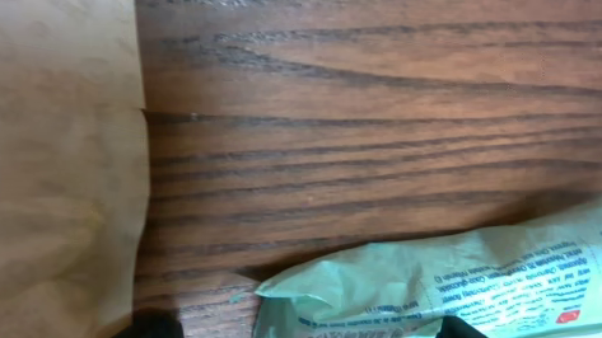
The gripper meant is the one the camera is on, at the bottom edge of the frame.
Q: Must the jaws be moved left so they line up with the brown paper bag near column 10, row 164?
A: yes
